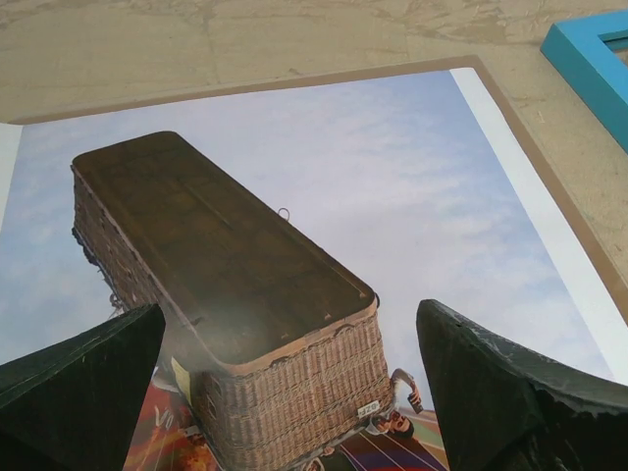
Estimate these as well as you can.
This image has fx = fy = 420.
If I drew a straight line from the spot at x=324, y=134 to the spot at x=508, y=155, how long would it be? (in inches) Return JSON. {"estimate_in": 4.2}
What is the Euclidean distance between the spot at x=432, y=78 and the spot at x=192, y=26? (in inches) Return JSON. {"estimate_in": 7.0}
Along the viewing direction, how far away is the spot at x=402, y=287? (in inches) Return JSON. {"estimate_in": 7.8}
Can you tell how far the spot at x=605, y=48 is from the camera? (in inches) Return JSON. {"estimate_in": 10.6}
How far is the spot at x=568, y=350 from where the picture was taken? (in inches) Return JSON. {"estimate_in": 7.2}
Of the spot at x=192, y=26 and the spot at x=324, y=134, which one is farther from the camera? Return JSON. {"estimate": "spot at x=192, y=26"}
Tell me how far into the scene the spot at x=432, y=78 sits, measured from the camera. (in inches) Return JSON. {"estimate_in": 11.0}
